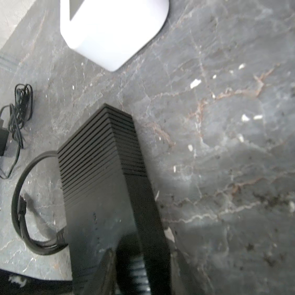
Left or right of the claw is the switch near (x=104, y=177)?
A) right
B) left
B
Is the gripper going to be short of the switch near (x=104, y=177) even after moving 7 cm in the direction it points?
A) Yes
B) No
B
